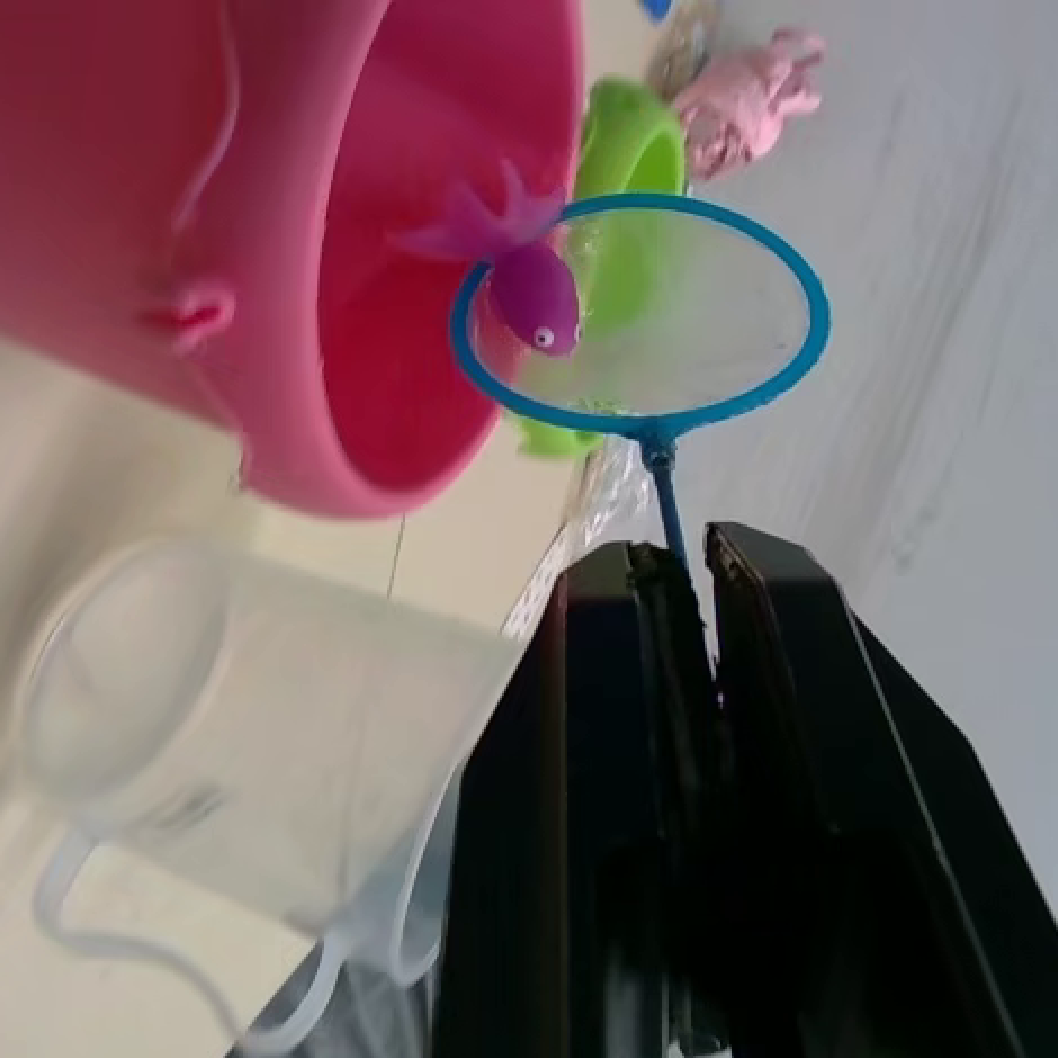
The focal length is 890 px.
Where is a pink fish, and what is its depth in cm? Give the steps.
Position in the image: (530, 282)
Edges: (445, 193), (577, 295)
Span in pixels = sqrt((577 - 445)**2 + (295 - 193)**2) = 167 px
Physical span ~ 3.7 cm
Distance from the camera = focal length * physical span / span in pixels = 890 * 3.7 / 167 = 19.7 cm
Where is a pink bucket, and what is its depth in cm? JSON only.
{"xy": [160, 190], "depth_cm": 12.2}
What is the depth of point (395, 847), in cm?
21.9
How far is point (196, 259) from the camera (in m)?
0.120
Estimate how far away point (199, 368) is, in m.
0.129
